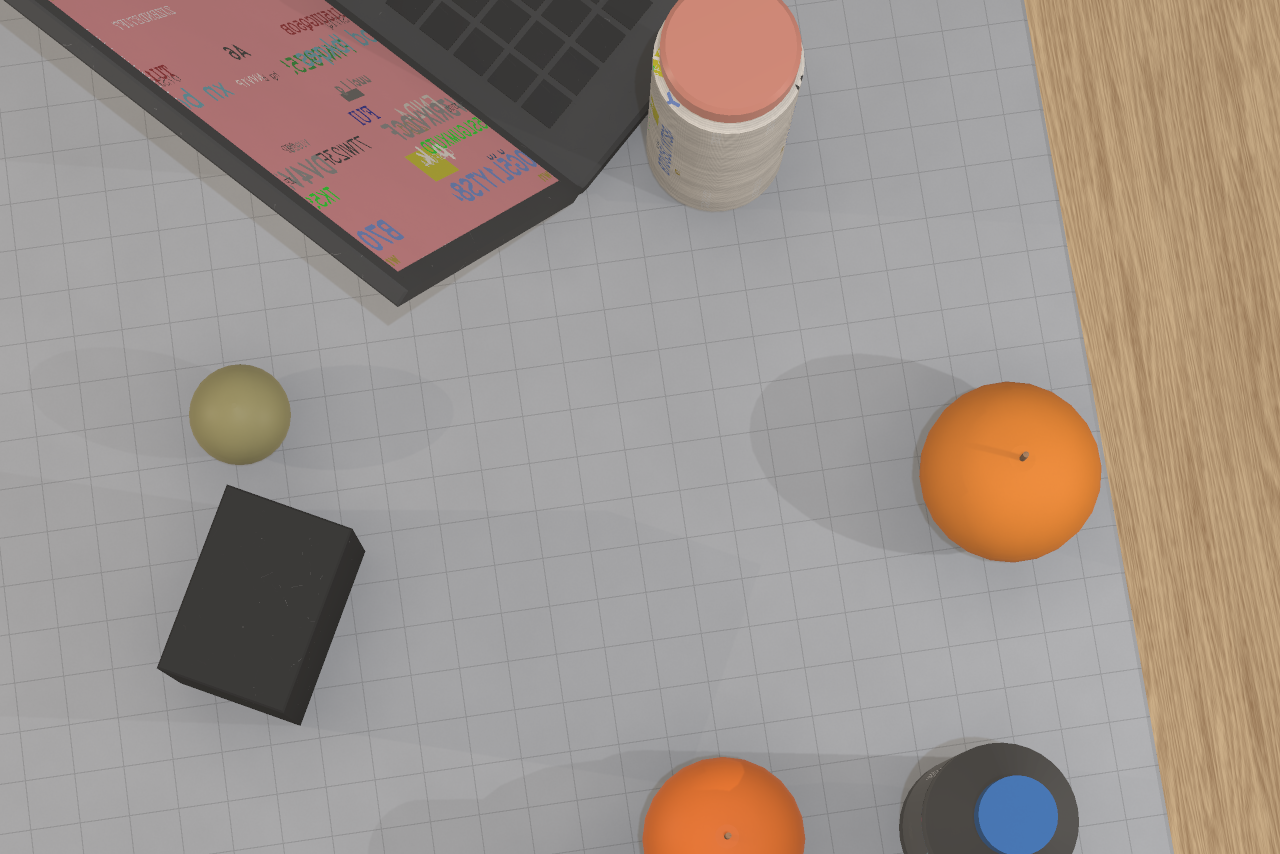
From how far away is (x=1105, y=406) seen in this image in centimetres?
206.6

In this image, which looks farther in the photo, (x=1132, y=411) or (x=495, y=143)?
(x=1132, y=411)

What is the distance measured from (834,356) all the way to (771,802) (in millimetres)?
205

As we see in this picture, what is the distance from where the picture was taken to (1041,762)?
1133mm

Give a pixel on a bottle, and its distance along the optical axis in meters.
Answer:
(991,805), 1.093 meters

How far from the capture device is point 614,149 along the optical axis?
126.7cm

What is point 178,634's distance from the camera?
116.5 cm

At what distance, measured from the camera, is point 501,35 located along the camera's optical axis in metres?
1.27

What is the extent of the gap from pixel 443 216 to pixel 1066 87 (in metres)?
1.04

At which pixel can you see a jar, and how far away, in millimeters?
[722,99], 1127 millimeters

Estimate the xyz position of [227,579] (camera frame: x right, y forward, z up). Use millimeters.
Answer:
(-166, 1170, -61)

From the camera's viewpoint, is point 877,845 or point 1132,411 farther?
point 1132,411

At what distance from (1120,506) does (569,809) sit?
911 mm

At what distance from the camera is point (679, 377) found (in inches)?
49.64

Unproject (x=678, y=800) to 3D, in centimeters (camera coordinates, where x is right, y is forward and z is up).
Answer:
(1.6, 117.7, -15.1)

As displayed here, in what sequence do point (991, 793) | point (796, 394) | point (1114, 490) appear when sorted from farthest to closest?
point (1114, 490)
point (796, 394)
point (991, 793)

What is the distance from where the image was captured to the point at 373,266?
3.565ft

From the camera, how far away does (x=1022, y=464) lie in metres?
1.19

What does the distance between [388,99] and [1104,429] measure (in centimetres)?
96.0
